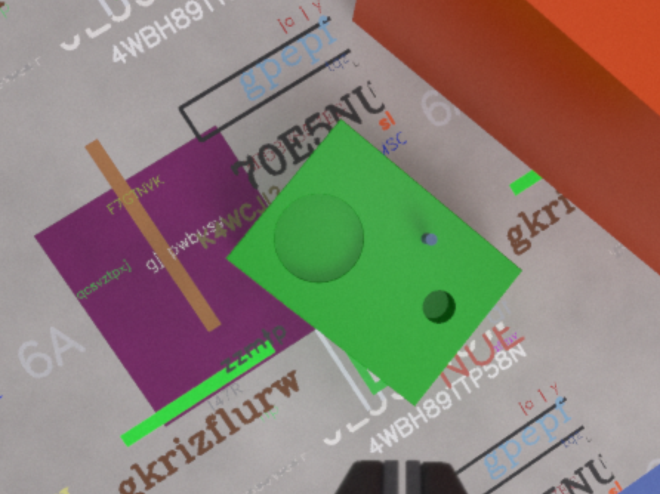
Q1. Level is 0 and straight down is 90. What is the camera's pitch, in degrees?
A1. Roughly 87°

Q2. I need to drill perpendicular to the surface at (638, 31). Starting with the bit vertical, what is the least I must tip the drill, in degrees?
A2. Roughly 0°

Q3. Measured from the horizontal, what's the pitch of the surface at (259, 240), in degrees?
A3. Roughly 0°

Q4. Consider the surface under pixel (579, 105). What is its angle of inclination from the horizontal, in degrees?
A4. Roughly 90°

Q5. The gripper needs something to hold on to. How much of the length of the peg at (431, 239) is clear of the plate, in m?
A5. Roughly 0.012 metres

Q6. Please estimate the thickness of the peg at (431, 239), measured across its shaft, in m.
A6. Roughly 0.005 metres

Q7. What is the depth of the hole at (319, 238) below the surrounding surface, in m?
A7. Roughly 0.004 metres

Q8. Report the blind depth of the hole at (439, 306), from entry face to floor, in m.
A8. Roughly 0.016 metres

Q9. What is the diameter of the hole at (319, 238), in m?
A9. Roughly 0.038 metres

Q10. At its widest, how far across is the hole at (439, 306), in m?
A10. Roughly 0.015 metres

